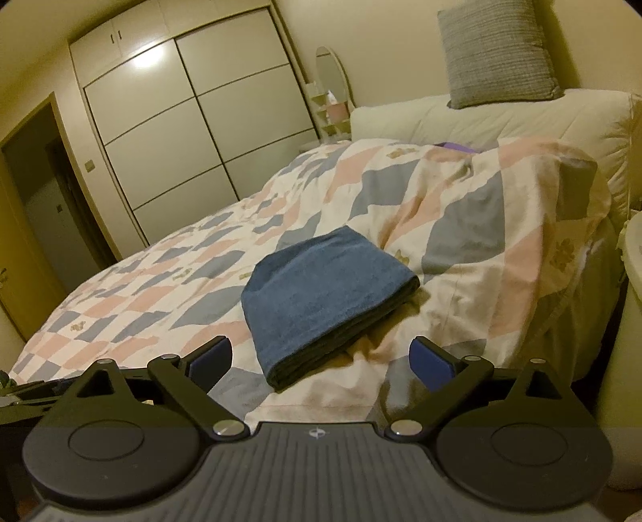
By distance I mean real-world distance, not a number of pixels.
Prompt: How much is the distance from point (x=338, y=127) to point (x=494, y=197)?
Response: 164.4 cm

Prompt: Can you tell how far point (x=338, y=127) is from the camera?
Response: 178.2 cm

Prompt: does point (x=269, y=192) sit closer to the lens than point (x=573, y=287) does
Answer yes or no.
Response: No

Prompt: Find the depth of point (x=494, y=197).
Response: 37.8 cm

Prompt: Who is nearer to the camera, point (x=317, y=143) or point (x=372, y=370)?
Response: Point (x=372, y=370)

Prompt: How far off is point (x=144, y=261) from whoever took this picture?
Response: 117.8 cm

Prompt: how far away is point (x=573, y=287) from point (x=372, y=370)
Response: 33.7 cm

